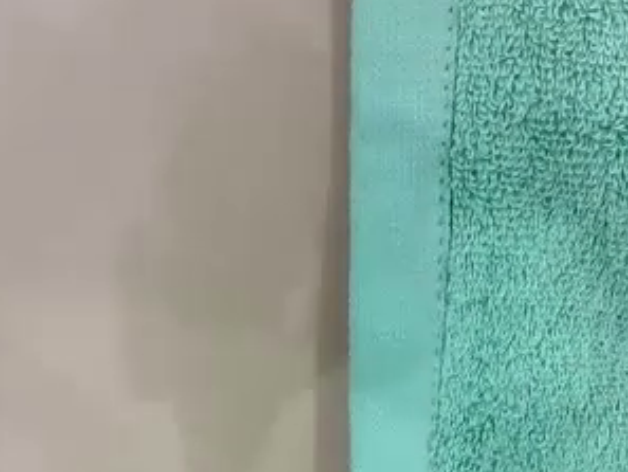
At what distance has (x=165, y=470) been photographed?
0.492ft

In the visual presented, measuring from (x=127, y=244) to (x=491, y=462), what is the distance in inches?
3.28

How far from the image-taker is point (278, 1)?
4.99 inches

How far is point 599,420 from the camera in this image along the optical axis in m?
0.145

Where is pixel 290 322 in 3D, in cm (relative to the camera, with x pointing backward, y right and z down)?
(-14.1, -0.4, 1.6)

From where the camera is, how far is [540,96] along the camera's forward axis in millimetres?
129

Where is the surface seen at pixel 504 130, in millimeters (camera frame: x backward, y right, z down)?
(-132, 33, -19)

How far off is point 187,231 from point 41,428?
0.174 ft

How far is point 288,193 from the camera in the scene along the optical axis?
13.5cm

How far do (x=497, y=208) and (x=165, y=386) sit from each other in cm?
7.1

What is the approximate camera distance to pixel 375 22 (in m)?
0.127

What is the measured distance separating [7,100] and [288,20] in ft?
0.172

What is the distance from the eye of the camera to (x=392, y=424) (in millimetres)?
145

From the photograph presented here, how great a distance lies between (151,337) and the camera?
14.3 centimetres

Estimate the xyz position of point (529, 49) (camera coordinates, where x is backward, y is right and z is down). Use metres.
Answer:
(-0.127, 0.036, -0.033)

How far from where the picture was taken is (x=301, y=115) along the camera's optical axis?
0.132 meters

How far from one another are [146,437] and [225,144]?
6.0 centimetres

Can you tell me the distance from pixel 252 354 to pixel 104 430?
0.116 ft
